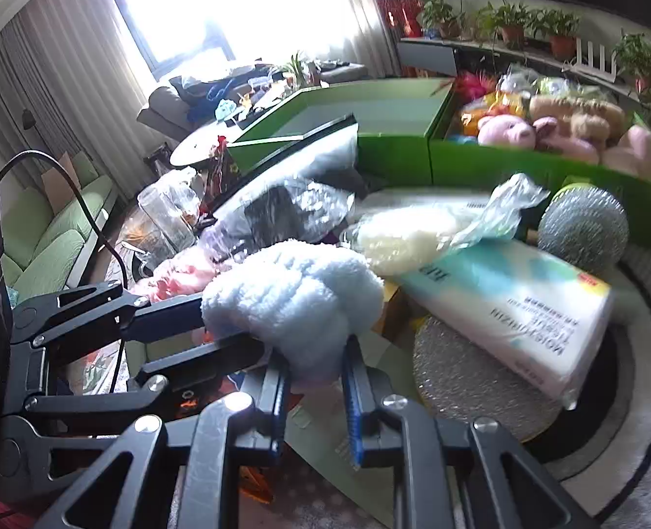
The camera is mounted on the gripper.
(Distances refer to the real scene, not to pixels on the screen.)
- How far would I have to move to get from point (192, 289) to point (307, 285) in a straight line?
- 0.143 m
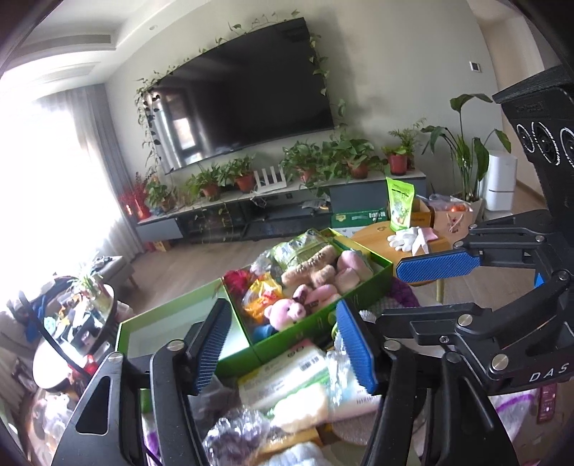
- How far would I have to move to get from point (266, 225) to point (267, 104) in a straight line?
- 0.919 m
